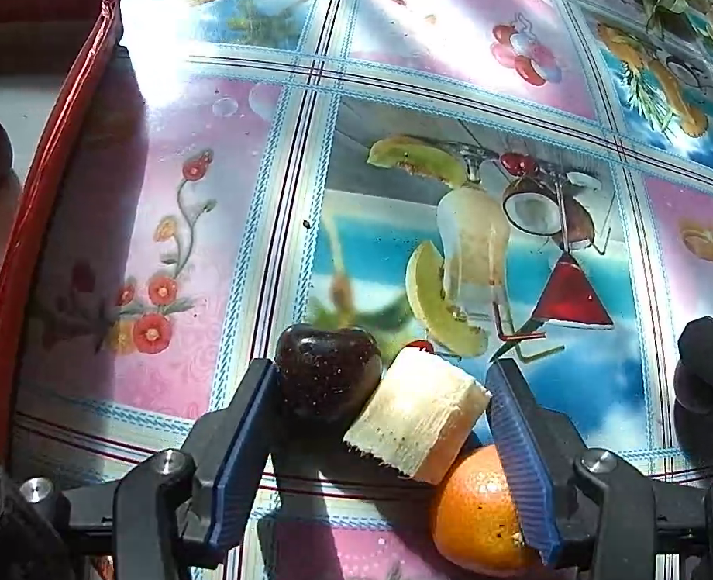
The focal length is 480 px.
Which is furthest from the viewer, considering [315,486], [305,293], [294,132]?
[294,132]

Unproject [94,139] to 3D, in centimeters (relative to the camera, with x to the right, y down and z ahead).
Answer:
(-9.5, -5.1, 14.7)

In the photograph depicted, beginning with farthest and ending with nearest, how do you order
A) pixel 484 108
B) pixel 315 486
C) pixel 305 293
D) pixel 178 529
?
1. pixel 484 108
2. pixel 305 293
3. pixel 315 486
4. pixel 178 529

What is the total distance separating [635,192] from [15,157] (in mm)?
252

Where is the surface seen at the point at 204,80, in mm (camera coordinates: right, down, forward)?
(-60, -79, 165)

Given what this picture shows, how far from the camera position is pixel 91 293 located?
0.13 meters

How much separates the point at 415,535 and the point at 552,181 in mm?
138

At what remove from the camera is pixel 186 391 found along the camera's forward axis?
123mm

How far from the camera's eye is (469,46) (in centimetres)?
20.0

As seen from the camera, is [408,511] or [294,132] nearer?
[408,511]

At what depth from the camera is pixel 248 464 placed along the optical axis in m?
0.09

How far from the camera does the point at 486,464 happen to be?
107 mm

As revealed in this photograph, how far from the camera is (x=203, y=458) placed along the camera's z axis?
0.270 feet

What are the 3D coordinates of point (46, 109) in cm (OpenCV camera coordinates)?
(-11.9, -6.5, 14.4)

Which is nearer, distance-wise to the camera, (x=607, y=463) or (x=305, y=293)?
(x=607, y=463)

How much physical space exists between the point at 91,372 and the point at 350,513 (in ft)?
0.26

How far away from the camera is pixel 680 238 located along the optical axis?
0.18m

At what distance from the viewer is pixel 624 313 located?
15.7 centimetres

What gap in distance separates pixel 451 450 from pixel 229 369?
0.06 m

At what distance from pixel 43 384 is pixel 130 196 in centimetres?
6.6

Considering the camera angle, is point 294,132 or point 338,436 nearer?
point 338,436

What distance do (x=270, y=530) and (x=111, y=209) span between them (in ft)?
0.35

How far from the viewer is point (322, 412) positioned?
115 mm
